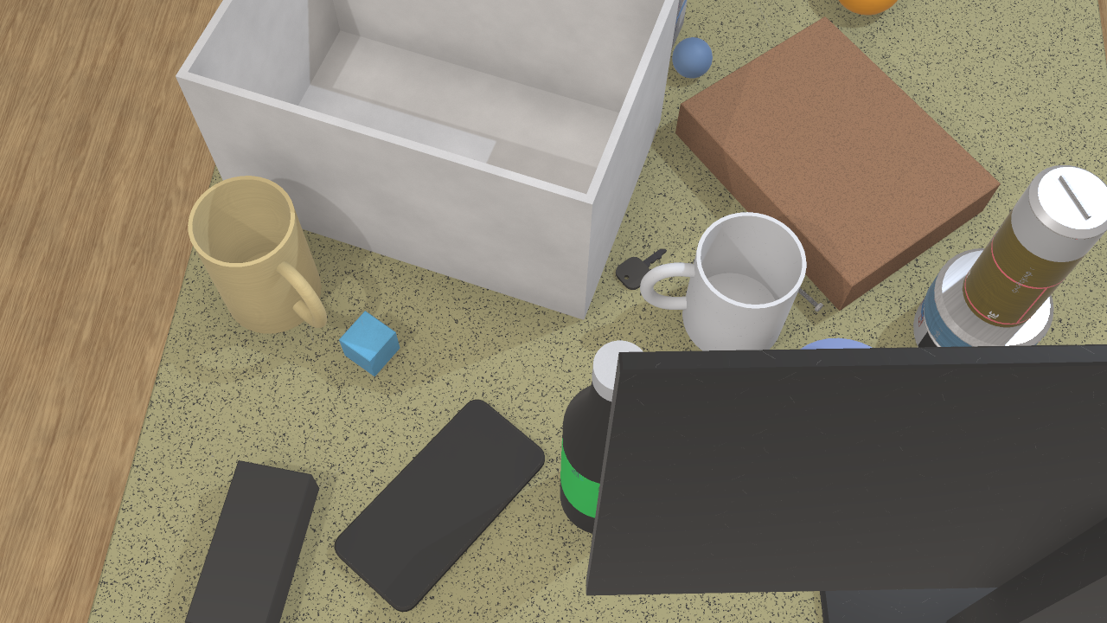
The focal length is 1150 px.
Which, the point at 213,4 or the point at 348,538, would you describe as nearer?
the point at 348,538

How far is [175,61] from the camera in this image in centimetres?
189.0

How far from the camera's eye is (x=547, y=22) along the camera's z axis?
0.906 meters

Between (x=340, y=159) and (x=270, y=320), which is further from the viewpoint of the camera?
(x=270, y=320)

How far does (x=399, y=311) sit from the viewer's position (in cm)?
89.4

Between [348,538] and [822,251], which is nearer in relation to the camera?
[348,538]

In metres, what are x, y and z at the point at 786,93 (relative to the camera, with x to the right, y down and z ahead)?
(0.190, -0.177, 0.937)

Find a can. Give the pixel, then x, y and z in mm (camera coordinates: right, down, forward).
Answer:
(1036, 247), at (302, -40, 720)

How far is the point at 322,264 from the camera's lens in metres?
0.912

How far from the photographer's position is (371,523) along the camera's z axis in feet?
2.661

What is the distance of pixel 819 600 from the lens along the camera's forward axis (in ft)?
2.617

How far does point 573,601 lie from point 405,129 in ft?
1.368

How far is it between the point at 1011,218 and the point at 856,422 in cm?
36.1

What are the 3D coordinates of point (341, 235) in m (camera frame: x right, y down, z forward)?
(-0.169, -0.060, 0.912)

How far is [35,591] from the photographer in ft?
4.936

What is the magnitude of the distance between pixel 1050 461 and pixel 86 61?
5.815ft

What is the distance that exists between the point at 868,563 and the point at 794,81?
44.7 cm

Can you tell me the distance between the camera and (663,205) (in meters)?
0.939
